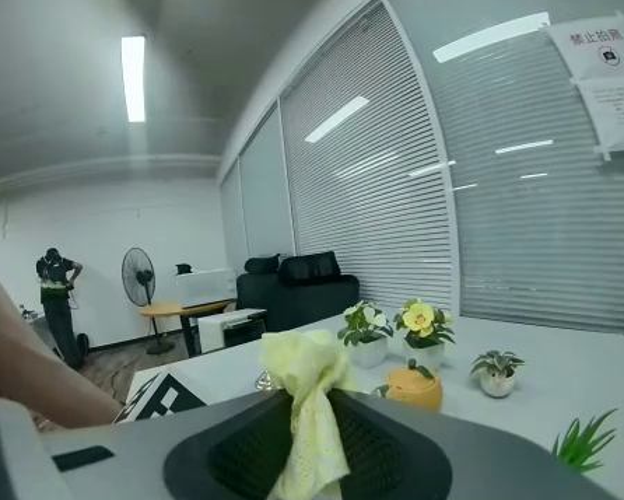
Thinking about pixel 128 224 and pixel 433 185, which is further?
pixel 128 224

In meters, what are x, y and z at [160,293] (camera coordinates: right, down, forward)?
(-2.380, 0.611, 2.823)

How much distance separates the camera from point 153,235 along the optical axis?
2907 millimetres

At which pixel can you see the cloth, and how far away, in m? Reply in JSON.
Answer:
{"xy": [309, 412], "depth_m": 0.086}

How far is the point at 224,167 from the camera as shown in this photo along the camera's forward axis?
314.3cm

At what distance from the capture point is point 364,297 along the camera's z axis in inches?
42.52

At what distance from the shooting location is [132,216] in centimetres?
276.1

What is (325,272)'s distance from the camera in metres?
1.120

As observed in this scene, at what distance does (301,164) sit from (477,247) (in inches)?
48.13

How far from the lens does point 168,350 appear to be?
2203 mm

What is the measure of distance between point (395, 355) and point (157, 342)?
3165mm

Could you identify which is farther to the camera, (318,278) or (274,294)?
(274,294)

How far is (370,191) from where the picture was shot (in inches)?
40.37

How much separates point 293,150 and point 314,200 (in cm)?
49.9

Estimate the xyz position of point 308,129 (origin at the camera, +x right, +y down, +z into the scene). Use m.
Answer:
(-0.022, -0.840, 1.405)

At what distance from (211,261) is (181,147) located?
193.4 cm

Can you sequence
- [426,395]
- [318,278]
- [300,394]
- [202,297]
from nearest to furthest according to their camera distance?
[300,394] < [426,395] < [318,278] < [202,297]

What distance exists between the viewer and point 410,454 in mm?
43
